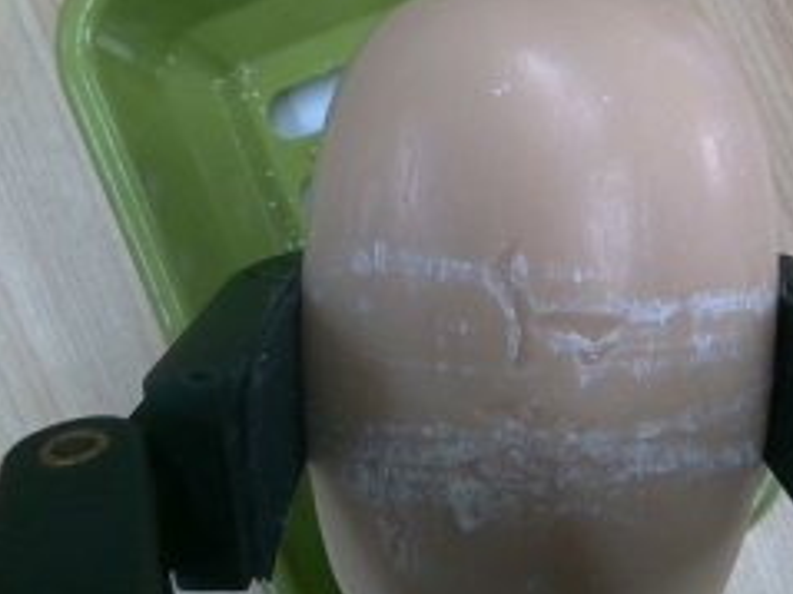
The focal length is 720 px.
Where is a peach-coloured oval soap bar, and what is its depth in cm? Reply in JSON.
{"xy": [539, 273], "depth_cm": 7.4}
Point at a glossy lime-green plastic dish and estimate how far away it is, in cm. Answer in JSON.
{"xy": [230, 1], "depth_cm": 13.0}
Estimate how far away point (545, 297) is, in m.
0.07
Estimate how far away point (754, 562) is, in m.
0.15
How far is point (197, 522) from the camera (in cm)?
7.0
